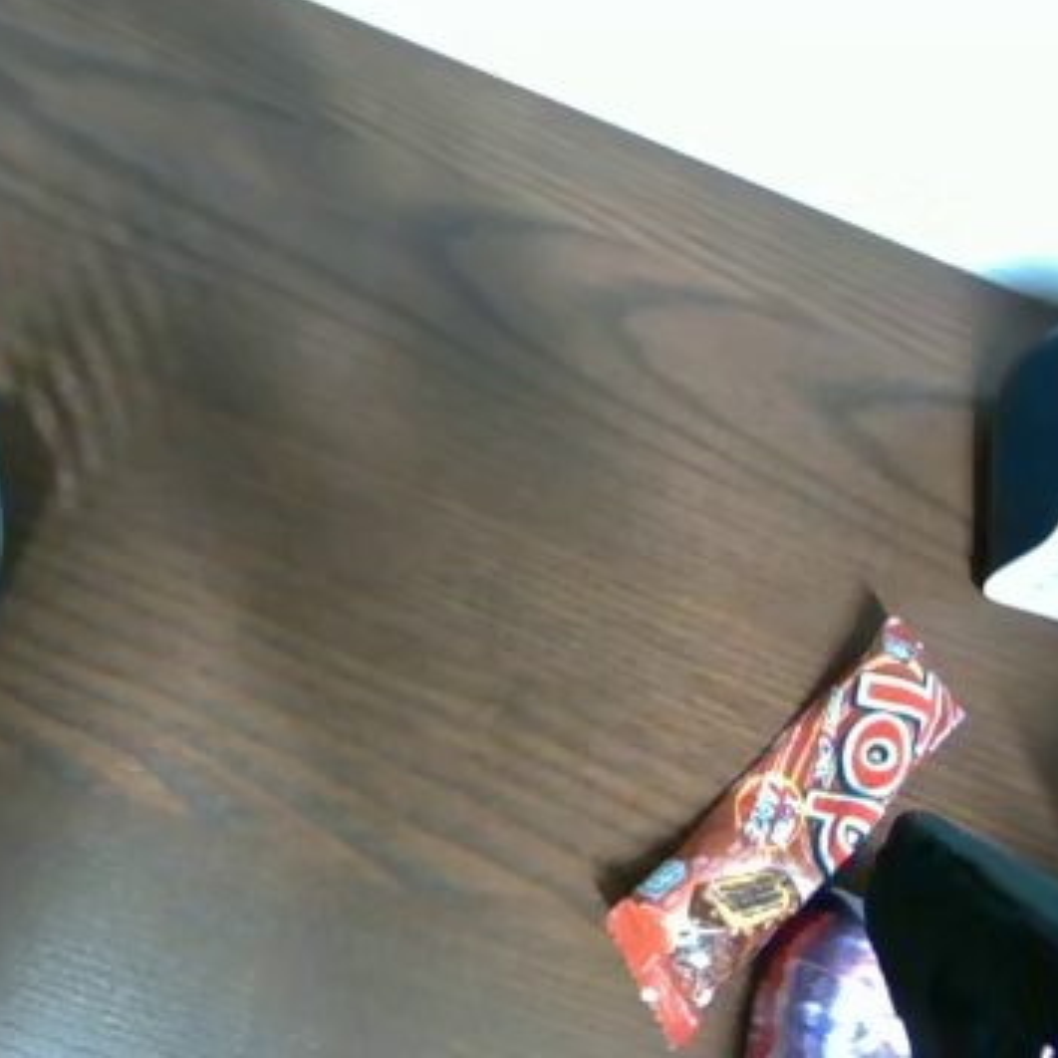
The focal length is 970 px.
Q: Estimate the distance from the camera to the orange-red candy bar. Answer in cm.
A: 34.8 cm.
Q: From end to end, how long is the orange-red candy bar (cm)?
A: 16.1 cm.
